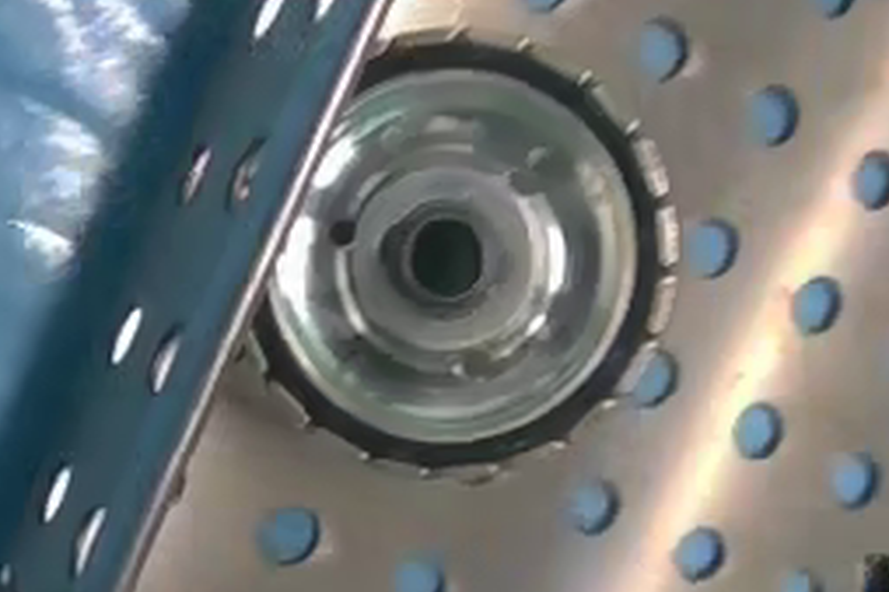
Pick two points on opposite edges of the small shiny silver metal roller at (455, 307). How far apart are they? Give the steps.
Actual size ≈ 5.9 cm
Edge pixels: (382, 456), (569, 80)
Apparent size = √((569 − 382)² + (456 − 80)²) = 420 px
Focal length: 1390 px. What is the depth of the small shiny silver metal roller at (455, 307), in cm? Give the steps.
Depth = focal length × actual size ÷ apparent size = 1390 × 5.9 ÷ 420 = 19.5 cm
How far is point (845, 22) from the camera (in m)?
0.206
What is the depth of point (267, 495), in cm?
19.0
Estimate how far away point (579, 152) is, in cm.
19.5
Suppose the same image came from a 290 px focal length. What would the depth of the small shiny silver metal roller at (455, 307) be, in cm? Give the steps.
Depth = focal length × actual size ÷ apparent size = 290 × 5.9 ÷ 420 = 4.1 cm
